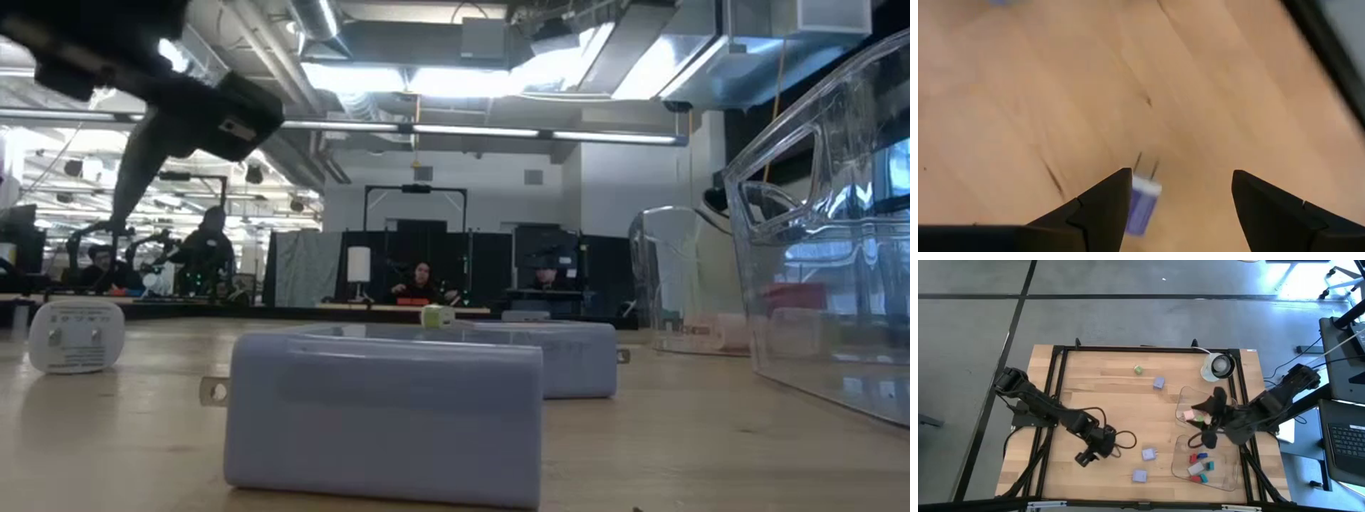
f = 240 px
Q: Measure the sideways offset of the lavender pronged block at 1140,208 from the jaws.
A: left by 2.2 centimetres
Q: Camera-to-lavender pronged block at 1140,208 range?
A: 15.1 centimetres
